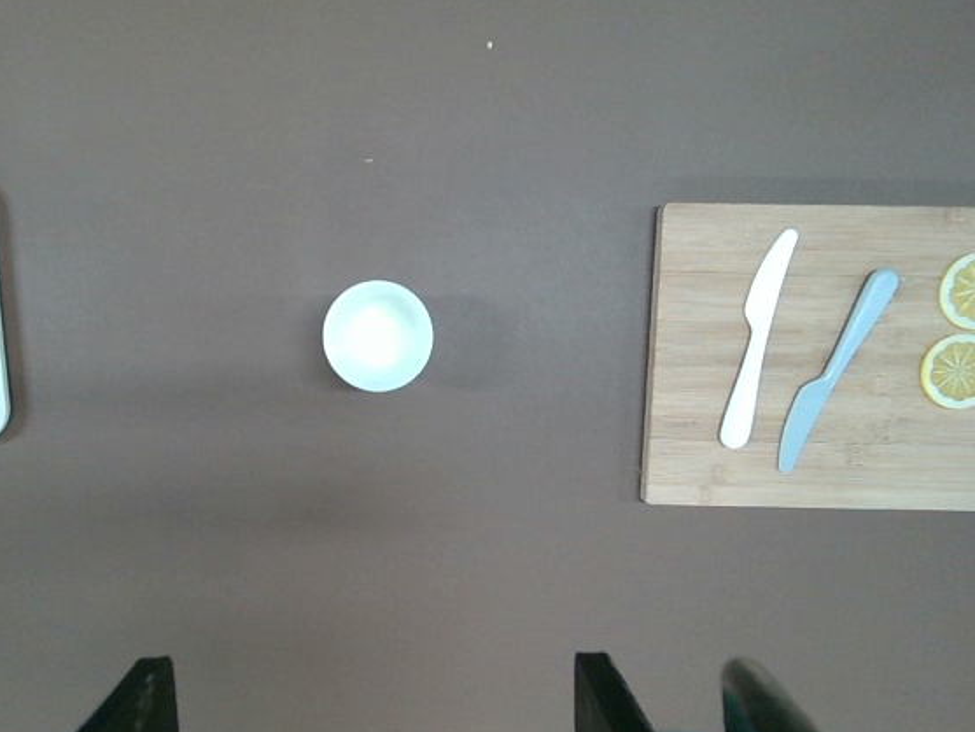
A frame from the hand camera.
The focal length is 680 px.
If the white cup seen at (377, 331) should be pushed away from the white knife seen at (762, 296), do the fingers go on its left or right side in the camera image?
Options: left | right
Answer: right
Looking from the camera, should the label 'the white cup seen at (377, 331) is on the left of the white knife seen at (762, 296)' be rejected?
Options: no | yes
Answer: no
